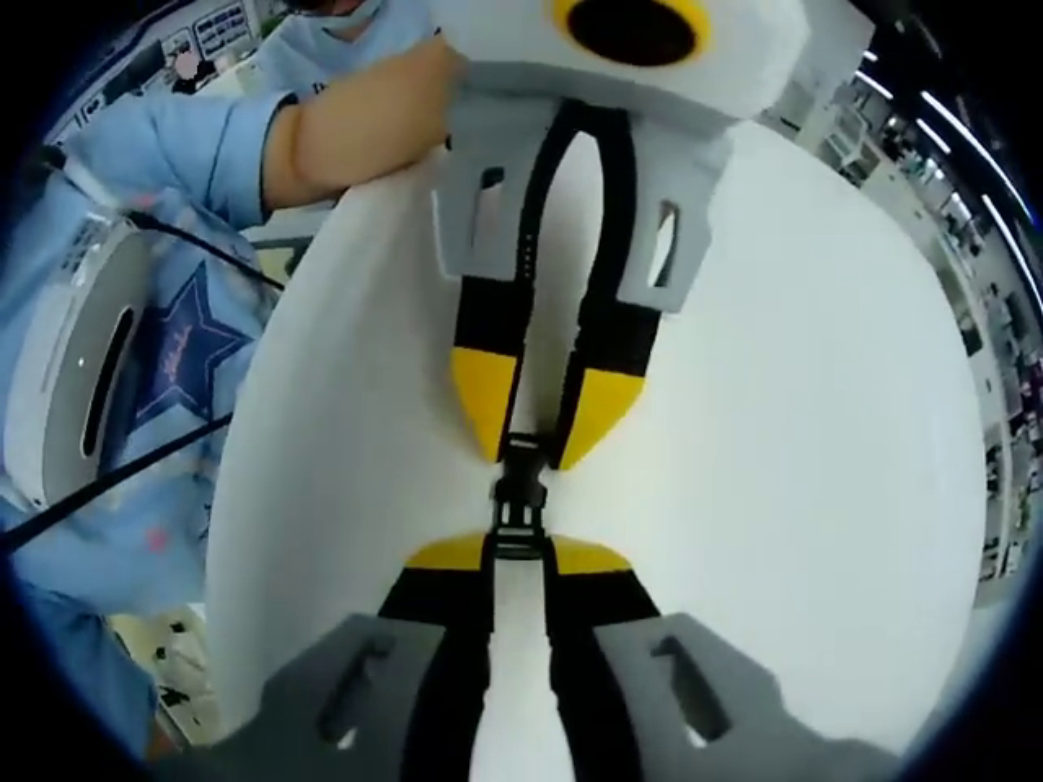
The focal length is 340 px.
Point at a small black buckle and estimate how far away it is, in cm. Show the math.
Location: (519, 496)
Edge pixels: (494, 496), (546, 497)
Size in pixels = sqrt((546 - 494)^2 + (497 - 496)^2) = 52 px
True size: about 1.9 cm
Distance from the camera = focal length * true size / size in pixels = 340 * 1.9 / 52 = 12.4 cm
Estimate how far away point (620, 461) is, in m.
0.136
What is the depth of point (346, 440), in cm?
13.3
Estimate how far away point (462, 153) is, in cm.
7.6
